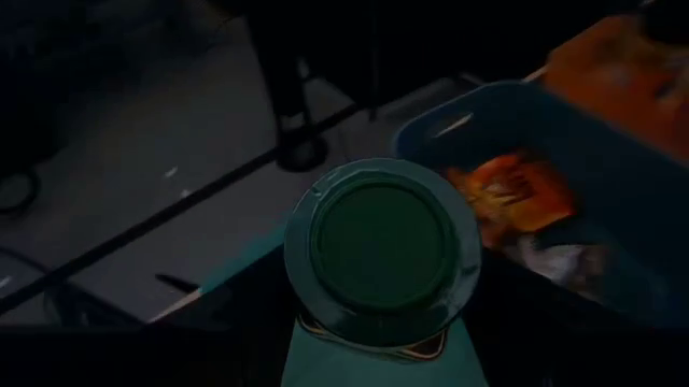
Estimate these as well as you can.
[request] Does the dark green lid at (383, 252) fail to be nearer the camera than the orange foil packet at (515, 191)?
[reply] no
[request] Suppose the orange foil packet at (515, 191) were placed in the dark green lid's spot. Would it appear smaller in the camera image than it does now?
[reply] no
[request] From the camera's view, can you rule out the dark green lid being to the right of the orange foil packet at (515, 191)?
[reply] yes
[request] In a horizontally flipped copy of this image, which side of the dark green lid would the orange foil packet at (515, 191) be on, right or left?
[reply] left
